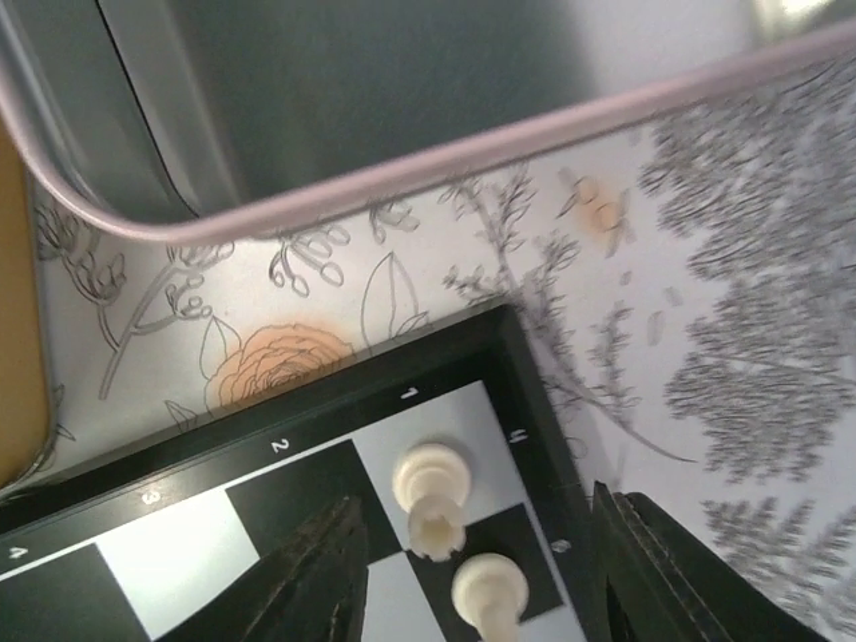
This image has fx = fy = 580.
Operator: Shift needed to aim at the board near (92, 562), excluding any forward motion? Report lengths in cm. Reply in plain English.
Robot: 9.2 cm left and 3.4 cm down in the gripper frame.
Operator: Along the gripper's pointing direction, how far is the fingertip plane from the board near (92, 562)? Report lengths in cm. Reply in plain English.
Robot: About 2.1 cm along the axis.
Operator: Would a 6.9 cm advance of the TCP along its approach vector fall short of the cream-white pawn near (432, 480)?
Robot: No
